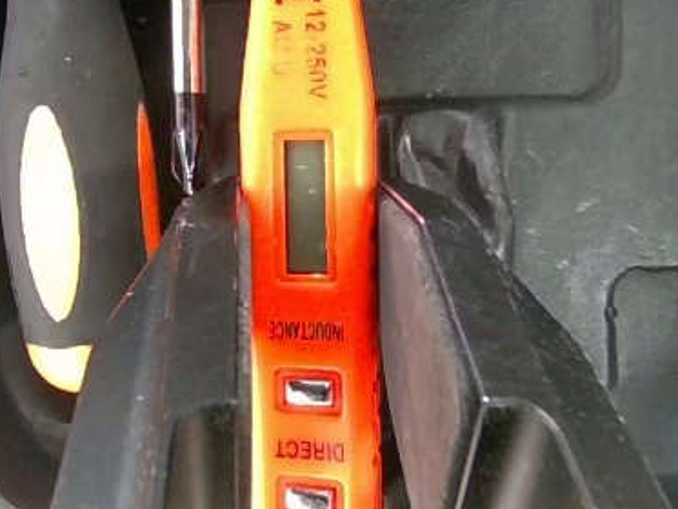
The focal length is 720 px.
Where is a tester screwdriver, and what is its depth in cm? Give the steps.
Location: (299, 144)
Endpoints: (240, 141), (375, 139)
Apparent span = √((375 - 240)² + (141 - 139)²) = 135 px
Actual span ≈ 1.7 cm
Depth = focal length · actual span / apparent span = 720 · 1.7 / 135 = 9.1 cm
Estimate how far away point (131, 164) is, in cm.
10.6
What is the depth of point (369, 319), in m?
0.089
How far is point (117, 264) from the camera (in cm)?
10.6
